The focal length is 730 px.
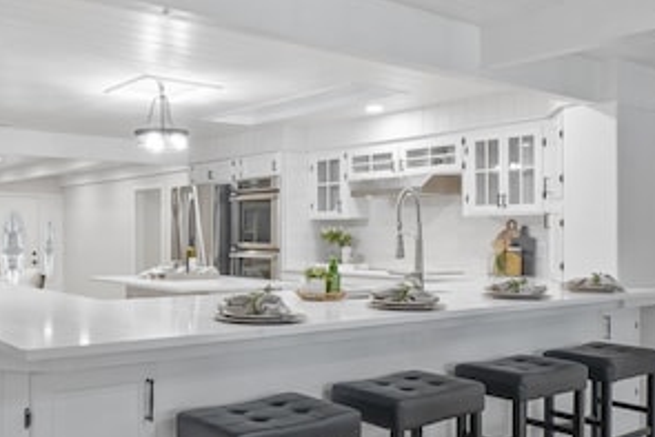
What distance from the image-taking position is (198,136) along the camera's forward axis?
7.32 m

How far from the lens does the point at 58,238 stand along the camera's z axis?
1123 cm

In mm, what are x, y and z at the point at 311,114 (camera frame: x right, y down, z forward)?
(-144, -824, 5791)

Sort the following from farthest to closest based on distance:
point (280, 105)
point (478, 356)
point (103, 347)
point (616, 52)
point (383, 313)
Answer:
point (280, 105) → point (616, 52) → point (478, 356) → point (383, 313) → point (103, 347)

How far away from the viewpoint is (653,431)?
382cm

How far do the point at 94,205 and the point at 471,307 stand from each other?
25.0ft

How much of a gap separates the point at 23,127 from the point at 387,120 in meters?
3.23

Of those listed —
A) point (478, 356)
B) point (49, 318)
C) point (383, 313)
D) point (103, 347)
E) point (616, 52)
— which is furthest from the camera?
point (616, 52)

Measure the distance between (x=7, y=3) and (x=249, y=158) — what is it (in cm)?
408

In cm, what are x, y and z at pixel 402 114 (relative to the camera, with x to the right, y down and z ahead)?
(56, -82, 589)

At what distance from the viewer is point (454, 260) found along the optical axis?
590 centimetres

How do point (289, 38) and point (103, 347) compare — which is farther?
point (289, 38)

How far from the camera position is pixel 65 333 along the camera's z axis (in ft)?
7.00

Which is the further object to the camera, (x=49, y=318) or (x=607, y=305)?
(x=607, y=305)

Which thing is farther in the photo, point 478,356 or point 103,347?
point 478,356

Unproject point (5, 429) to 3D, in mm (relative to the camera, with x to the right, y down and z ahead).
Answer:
(-927, 610, 1979)

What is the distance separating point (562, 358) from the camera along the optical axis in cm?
366

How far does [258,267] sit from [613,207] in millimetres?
3415

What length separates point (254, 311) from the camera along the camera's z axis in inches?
105

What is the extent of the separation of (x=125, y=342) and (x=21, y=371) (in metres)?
0.31

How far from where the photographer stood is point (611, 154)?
14.5 feet

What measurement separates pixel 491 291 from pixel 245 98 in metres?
2.39

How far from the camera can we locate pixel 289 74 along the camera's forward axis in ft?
14.8
